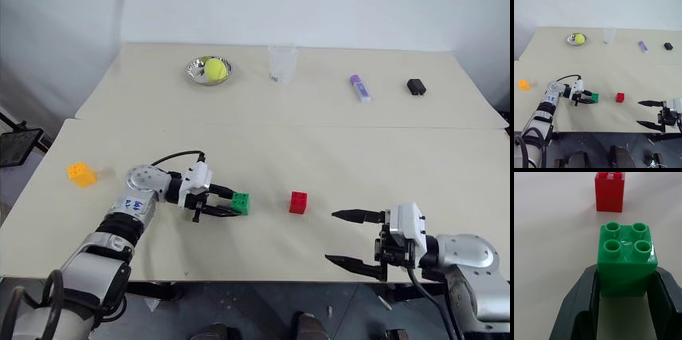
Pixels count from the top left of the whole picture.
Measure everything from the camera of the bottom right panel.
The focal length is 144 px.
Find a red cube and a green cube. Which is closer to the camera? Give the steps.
Red cube: pixel (609, 191), depth ≈ 16.8 cm
Green cube: pixel (626, 259), depth ≈ 7.7 cm
Depths: 7.7 < 16.8
Closer: green cube
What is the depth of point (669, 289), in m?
0.067
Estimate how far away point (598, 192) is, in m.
0.170
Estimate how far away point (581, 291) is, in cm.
6.7
